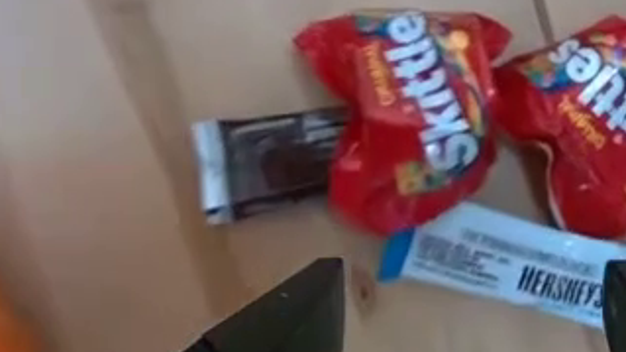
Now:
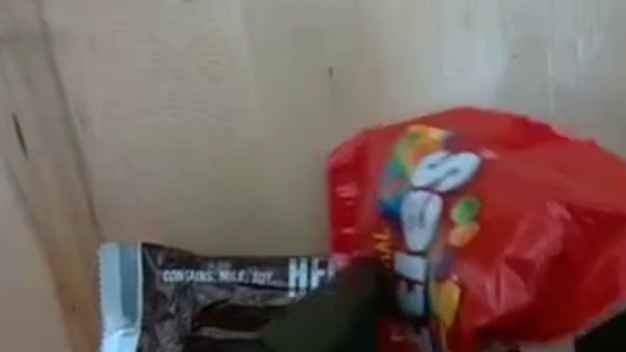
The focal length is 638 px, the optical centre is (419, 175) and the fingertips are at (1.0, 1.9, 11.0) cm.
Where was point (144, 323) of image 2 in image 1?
[227, 163]
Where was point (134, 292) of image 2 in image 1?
[217, 146]
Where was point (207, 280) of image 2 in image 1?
[258, 129]
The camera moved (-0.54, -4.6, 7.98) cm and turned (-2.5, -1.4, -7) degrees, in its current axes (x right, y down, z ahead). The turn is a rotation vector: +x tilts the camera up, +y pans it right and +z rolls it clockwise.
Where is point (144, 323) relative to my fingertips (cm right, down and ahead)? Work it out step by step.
Match in image 1: (227, 163)
Lens distortion: small
Corrected for the turn = (227, 163) rotated by (2.5, 1.4, 7) degrees = (248, 113)
Parallax in y = 113 − 323 = -210 px
Pixels from centre = 113 − 175 = -62 px
Depth = (focal length × move down − pixels from centre × move ahead) ÷ parallax = (638 × (-4.6) − (-62) × 7.98) ÷ (-210) = (-2934.8 − (-494.76)) ÷ (-210) = -2440.04 ÷ (-210) = 11.6 cm
Right of the camera = (x − centre x) × depth ÷ focal length = (144 − 419) × 11.6 ÷ 638 = -5.0 cm
Down from the camera = (y − centre y) × depth ÷ focal length = (323 − 175) × 11.6 ÷ 638 = 2.7 cm
From the fingertips = (right, down, depth) − fingertips = (-5.0, 2.7, 11.6) − (1.0, 1.9, 11.0) = (-6.0, 0.8, 0.6) cm
Would closing now pinch that exact spot? no
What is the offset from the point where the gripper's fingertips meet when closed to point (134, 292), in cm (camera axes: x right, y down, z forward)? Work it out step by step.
Match in image 1: (217, 146)
Lens distortion: small
Corrected for the turn = (217, 146) rotated by (2.5, 1.4, 7) degrees = (240, 95)
Parallax in y = 95 − 292 = -197 px
Pixels from centre = 95 − 175 = -80 px
Depth = (focal length × move down − pixels from centre × move ahead) ÷ parallax = (638 × (-4.6) − (-80) × 7.98) ÷ (-197) = (-2934.8 − (-638.4)) ÷ (-197) = -2296.4 ÷ (-197) = 11.7 cm
Right of the camera = (x − centre x) × depth ÷ focal length = (134 − 419) × 11.7 ÷ 638 = -5.2 cm
Down from the camera = (y − centre y) × depth ÷ focal length = (292 − 175) × 11.7 ÷ 638 = 2.1 cm
From the fingertips = (right, down, depth) − fingertips = (-5.2, 2.1, 11.7) − (1.0, 1.9, 11.0) = (-6.2, 0.2, 0.7) cm
Would closing now pinch that exact spot? no
